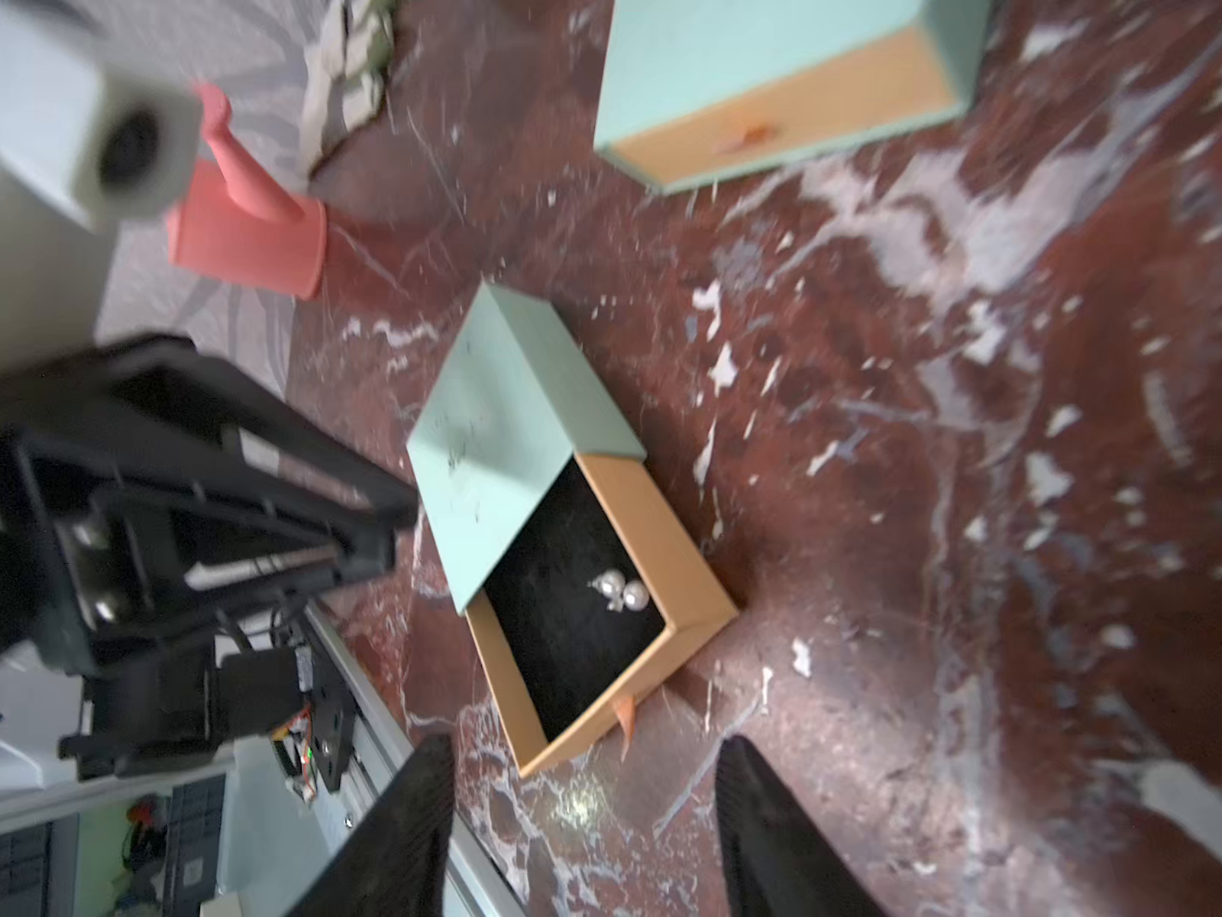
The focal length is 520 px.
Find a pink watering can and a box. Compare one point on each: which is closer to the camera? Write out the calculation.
Pink watering can: at (247, 234), depth ≈ 46.9 cm
Box: at (741, 87), depth ≈ 12.4 cm
Compare the depths: 12.4 < 46.9
Closer: box
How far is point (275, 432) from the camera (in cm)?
15.3
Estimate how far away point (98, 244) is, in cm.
13.0
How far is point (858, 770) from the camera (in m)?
0.129
